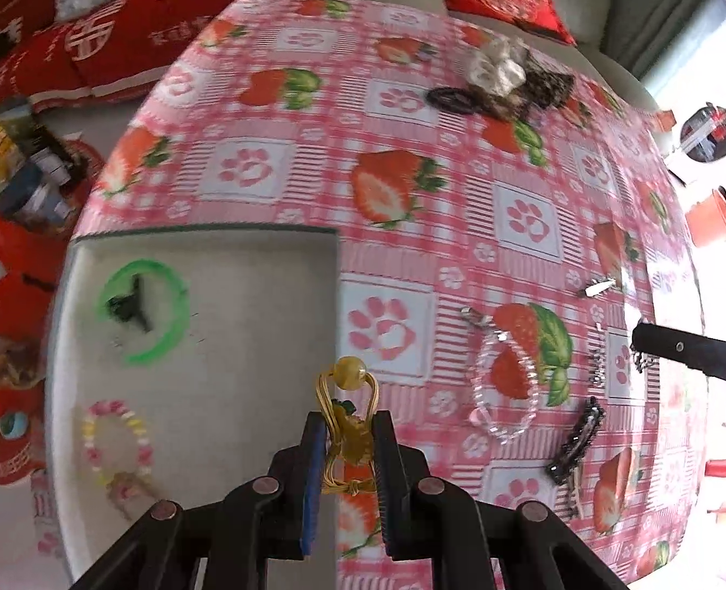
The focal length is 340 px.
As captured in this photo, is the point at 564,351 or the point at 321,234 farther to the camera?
the point at 564,351

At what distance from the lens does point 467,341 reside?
0.24m

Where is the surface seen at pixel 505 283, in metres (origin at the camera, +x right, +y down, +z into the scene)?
(0.118, -0.012, 0.261)

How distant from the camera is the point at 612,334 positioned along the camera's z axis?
0.861 feet

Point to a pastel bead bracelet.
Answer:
[117,447]

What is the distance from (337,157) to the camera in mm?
279

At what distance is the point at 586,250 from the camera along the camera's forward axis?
0.946 ft

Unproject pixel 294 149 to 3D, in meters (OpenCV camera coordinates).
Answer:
(-0.060, -0.132, 0.278)

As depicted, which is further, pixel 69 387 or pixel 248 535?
pixel 69 387

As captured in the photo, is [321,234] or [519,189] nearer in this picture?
[321,234]

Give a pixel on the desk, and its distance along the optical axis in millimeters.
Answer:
[455, 268], 258 millimeters

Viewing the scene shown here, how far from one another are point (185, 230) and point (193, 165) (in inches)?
3.91

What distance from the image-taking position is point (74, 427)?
0.17 m

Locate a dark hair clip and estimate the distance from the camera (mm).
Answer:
(577, 442), 217 mm

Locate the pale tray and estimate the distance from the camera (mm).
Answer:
[248,268], 231 mm

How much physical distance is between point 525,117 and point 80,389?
1.753 ft

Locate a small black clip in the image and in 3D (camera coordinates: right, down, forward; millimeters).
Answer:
(131, 306), at (-162, 3, 196)

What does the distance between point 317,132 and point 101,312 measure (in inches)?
9.46

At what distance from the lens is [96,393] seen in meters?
0.18

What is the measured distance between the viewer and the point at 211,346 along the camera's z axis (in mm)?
210

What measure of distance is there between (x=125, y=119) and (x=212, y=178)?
1136 mm

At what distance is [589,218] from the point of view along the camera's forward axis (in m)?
0.30

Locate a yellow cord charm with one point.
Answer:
(346, 415)
